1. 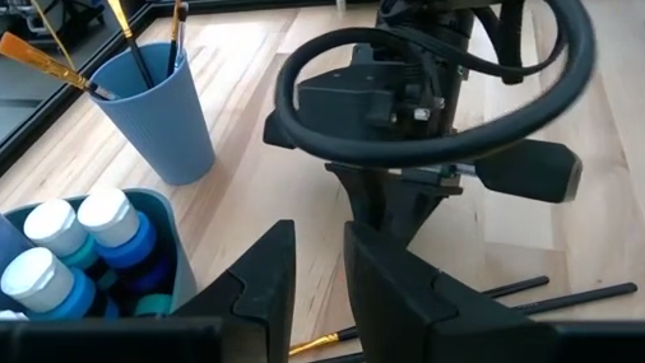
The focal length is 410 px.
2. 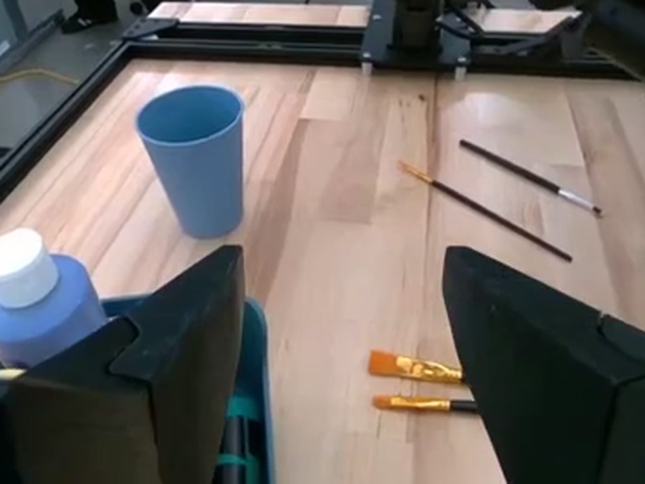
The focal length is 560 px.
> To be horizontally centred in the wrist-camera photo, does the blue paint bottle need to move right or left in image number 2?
Right.
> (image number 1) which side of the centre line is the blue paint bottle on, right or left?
Left.
